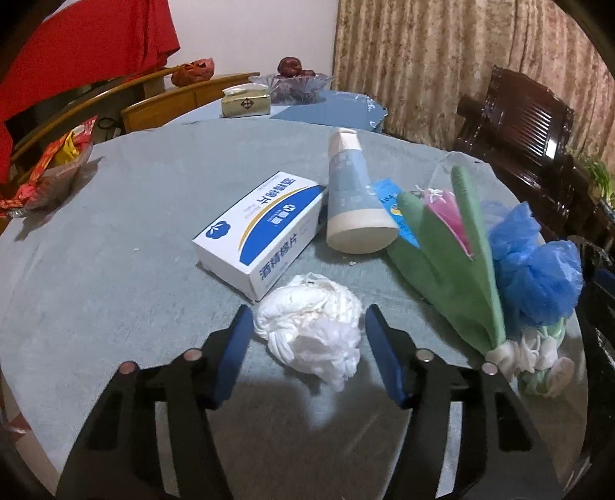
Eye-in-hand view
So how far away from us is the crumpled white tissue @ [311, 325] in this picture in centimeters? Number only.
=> 10.8
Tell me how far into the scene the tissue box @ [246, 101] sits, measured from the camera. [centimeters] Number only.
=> 45.5
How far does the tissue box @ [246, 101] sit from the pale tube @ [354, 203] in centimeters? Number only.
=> 47.7
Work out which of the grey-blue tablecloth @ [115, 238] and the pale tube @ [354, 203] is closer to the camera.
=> pale tube
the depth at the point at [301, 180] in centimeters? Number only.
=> 19.2
